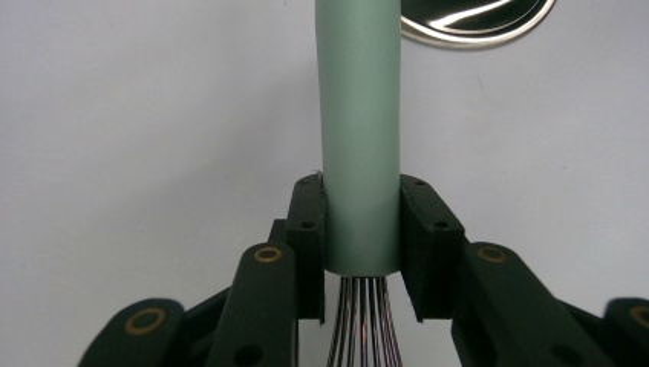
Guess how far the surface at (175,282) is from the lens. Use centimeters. 14.0 centimetres
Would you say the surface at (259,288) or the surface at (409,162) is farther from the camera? the surface at (409,162)
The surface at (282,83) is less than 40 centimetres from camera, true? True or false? true
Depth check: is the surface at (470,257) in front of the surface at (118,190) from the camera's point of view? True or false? true
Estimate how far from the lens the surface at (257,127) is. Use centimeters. 15.9 centimetres
